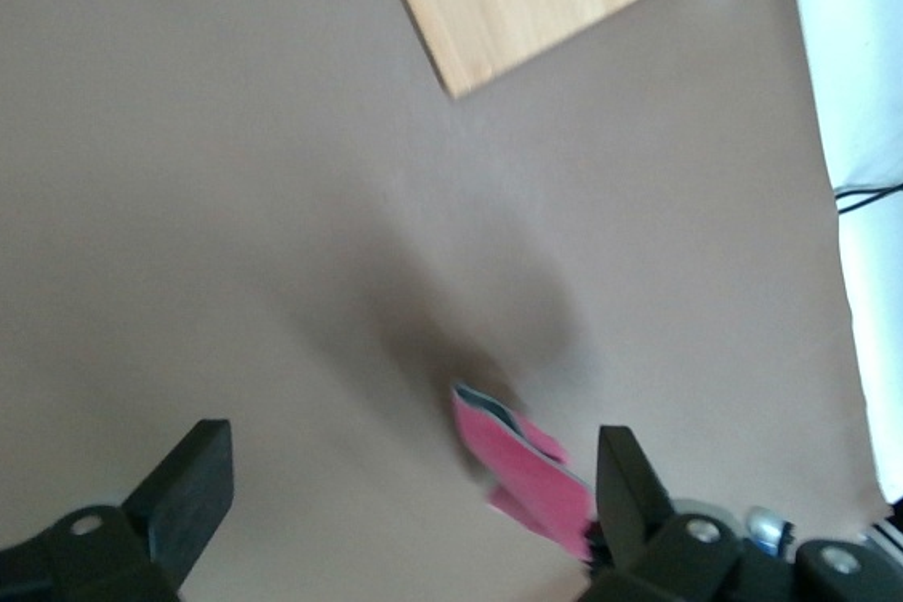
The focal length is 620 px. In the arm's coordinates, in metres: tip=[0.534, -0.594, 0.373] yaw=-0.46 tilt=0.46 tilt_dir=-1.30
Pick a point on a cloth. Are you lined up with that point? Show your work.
Cloth: pixel (521, 466)
Where the gripper would land: (289, 120)
Offset right in the image ≈ 0.156 m
Offset up in the image ≈ -0.312 m
Image right, in the arm's axes = (cos(yaw), sin(yaw)) = (cos(-0.46), sin(-0.46)) = (0.896, -0.444)
Image up, in the arm's axes = (-sin(yaw), cos(yaw)) = (0.444, 0.896)
Move = offset right · image right + offset up · image up = 0.156 · (0.896, -0.444) + (-0.312) · (0.444, 0.896) = (0.001, -0.349) m
Target = tip + move = (0.534, -0.594) + (0.001, -0.349) = (0.535, -0.943) m
Length of the move = √(0.001² + (-0.349)²) = 0.349 m
Lined up (within 0.02 m)? 0.349 ≥ 0.02, so no
